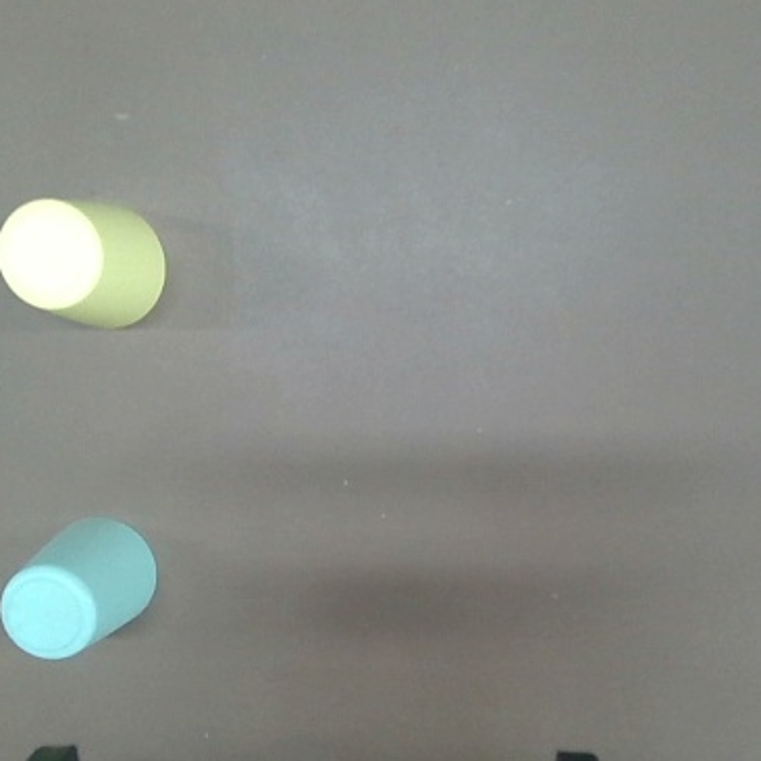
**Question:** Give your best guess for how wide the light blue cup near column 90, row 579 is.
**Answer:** Approximately 2.4 in.

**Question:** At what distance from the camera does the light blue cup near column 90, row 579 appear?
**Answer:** Approximately 18.0 in.

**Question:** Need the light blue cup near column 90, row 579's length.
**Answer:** Approximately 3.9 in.

